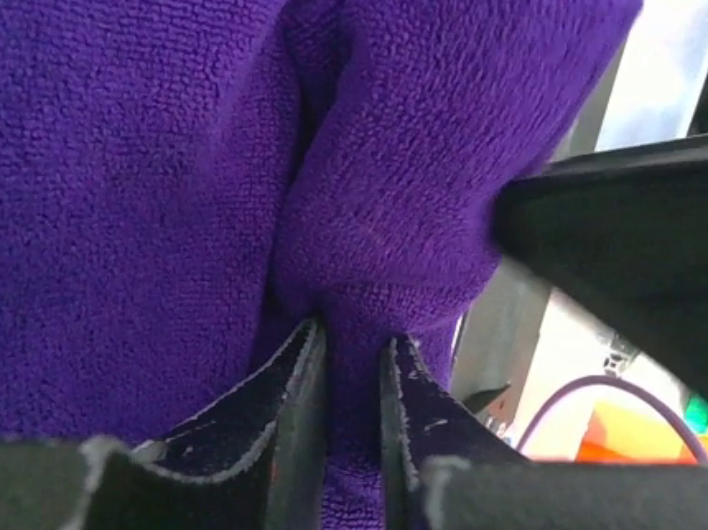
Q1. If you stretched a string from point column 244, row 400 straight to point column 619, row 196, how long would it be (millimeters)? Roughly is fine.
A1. 72

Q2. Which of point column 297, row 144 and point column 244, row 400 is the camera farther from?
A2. point column 297, row 144

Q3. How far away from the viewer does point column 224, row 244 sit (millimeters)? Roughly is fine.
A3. 128

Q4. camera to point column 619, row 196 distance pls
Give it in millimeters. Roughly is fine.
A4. 111

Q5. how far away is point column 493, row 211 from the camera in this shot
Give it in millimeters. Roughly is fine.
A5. 128

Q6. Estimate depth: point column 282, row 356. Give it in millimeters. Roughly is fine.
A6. 117

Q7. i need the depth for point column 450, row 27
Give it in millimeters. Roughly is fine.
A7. 110

